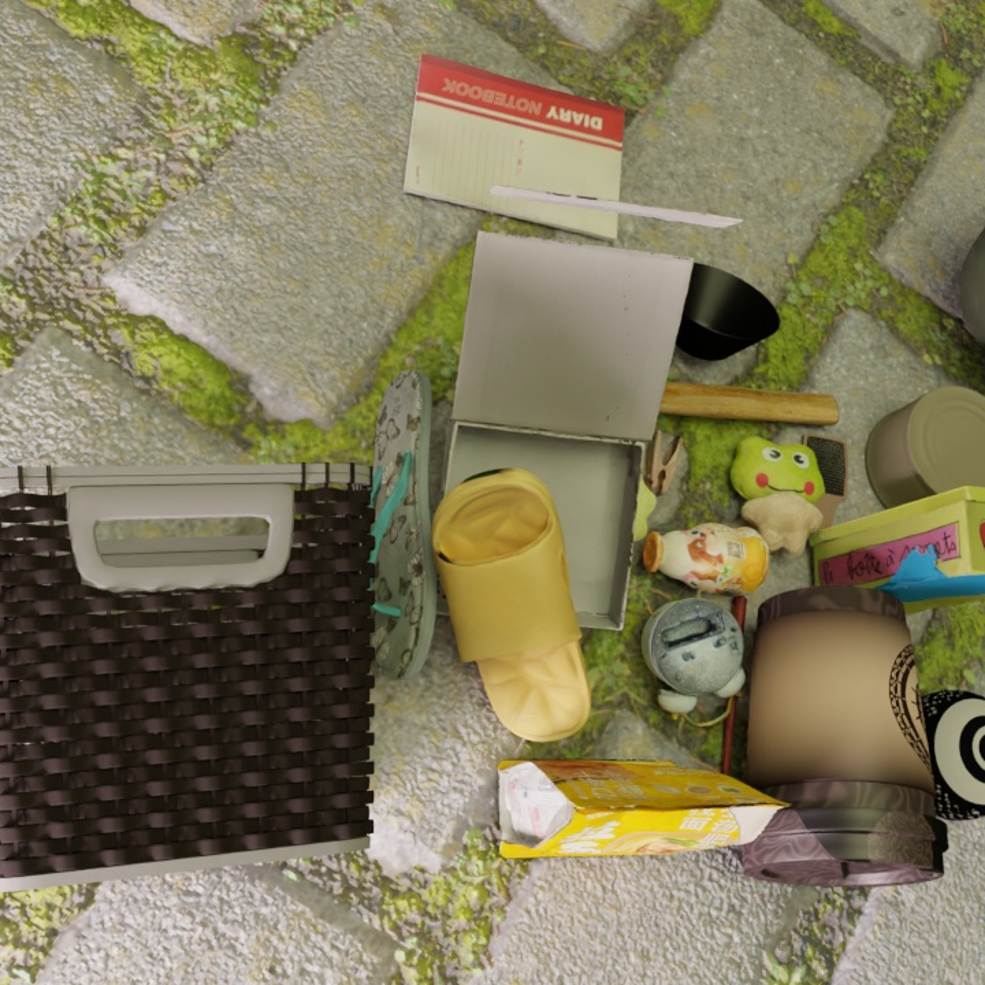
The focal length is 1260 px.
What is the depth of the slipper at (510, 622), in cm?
96.1
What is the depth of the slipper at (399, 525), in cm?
101.6
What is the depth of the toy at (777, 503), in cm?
116.9
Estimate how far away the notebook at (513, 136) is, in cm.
120.2
